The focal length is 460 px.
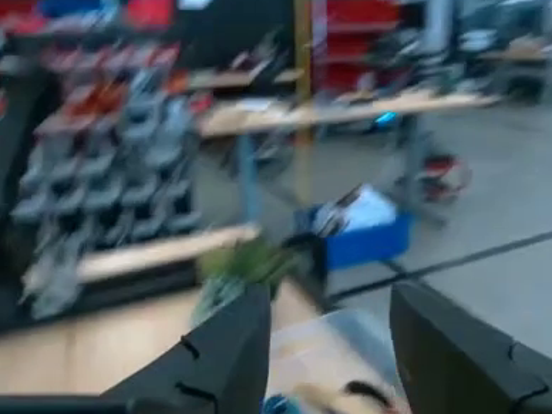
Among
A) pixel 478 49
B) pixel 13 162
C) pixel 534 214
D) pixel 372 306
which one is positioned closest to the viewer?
pixel 13 162

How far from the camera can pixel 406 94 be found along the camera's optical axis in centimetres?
294.6

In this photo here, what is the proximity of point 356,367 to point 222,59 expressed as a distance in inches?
162.00

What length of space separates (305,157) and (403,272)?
2.189 metres

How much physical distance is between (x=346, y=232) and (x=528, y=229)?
3.887 feet

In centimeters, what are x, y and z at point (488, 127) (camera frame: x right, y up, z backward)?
(243.5, 90.9, -523.7)

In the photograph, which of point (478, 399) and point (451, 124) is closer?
point (478, 399)

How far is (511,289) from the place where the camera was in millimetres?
2115

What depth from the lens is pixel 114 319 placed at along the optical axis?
594 millimetres

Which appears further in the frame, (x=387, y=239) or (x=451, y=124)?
(x=451, y=124)

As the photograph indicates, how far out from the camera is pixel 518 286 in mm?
2136

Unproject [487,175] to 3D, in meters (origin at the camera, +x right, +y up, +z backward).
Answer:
(1.698, 0.250, -3.666)

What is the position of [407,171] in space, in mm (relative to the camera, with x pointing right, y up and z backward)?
(863, 231, -3006)

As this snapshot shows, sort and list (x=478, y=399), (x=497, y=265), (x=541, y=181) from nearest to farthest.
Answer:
(x=478, y=399) < (x=497, y=265) < (x=541, y=181)

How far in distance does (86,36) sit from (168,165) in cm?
65.3

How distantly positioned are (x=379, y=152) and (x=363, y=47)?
3.664ft

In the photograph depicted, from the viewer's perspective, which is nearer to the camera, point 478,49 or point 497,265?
point 497,265

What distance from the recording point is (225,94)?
3997mm

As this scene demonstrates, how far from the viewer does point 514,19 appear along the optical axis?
5229mm

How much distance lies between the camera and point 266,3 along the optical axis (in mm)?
4260

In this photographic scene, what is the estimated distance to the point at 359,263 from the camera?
7.984 ft

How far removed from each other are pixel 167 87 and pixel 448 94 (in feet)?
5.619

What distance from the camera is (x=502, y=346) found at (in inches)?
2.80
